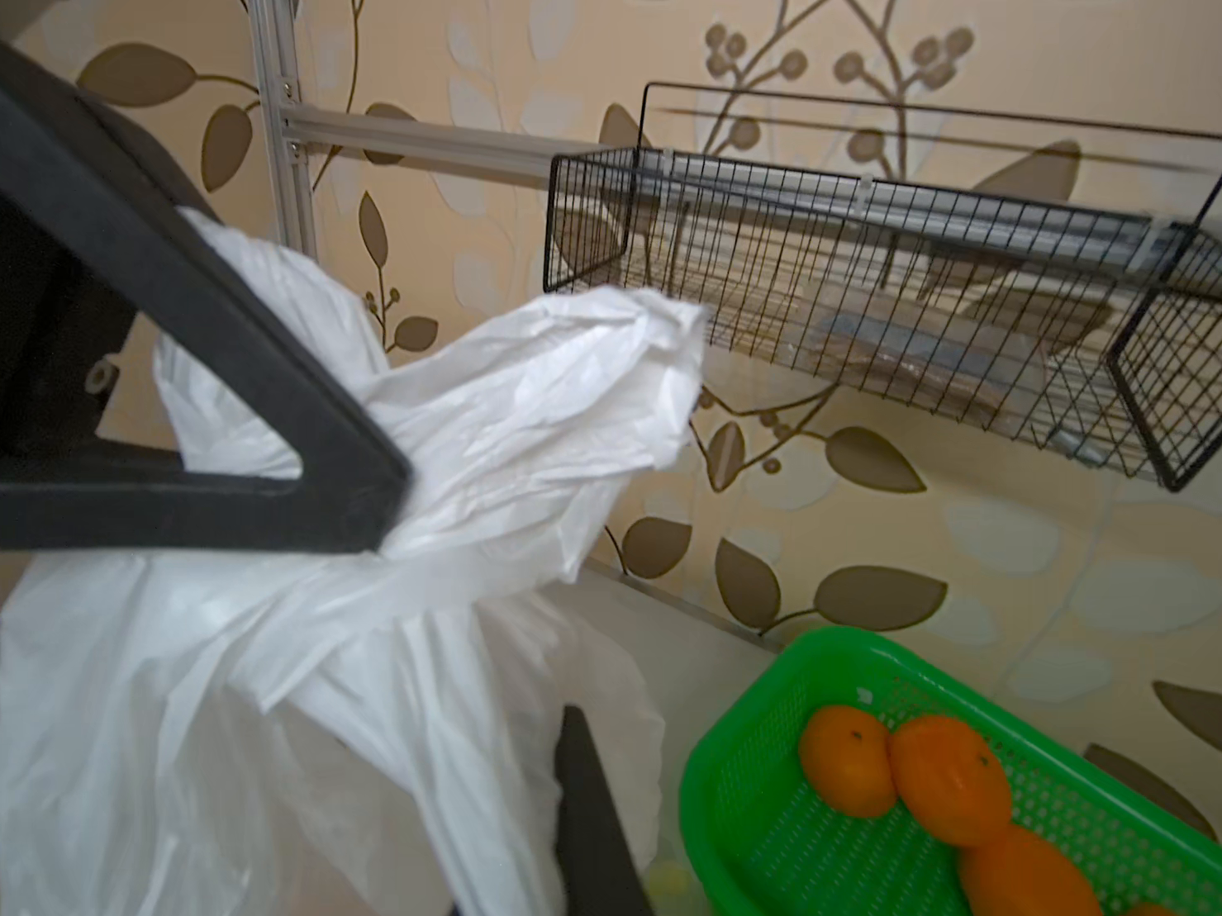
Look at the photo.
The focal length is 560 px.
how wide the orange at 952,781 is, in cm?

6.9cm or so.

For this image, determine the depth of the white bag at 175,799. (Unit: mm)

89mm, roughly.

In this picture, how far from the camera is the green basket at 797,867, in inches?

Approximately 16.0in.

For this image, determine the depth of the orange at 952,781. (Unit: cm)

Looks like 38.5cm.

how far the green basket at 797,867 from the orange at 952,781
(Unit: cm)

Approximately 12.3cm.

